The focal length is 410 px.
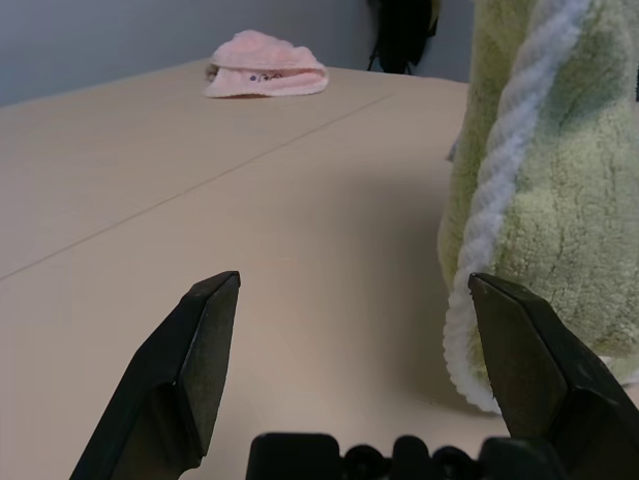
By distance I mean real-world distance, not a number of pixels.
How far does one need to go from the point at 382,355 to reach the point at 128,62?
1116mm

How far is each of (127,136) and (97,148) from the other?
0.165ft

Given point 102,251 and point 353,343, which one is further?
point 102,251

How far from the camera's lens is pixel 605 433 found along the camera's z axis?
0.231 feet

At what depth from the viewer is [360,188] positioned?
40.1 cm

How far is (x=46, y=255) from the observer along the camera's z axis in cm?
32.6

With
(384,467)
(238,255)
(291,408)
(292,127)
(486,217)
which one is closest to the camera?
(384,467)

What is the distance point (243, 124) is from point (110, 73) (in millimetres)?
654

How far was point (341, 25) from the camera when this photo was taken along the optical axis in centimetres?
181.0

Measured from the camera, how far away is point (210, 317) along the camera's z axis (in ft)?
0.309

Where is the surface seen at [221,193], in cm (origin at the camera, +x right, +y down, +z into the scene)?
(-9.6, -4.5, 40.3)

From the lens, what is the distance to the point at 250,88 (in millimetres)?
738

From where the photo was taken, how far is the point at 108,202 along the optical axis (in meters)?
0.401

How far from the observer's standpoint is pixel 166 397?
0.074 metres

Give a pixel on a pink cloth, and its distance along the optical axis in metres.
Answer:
(266,65), 0.753 metres

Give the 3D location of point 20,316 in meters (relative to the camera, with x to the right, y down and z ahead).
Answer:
(-0.199, 0.051, 0.266)

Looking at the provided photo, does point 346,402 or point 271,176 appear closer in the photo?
point 346,402

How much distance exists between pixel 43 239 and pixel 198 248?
143 millimetres
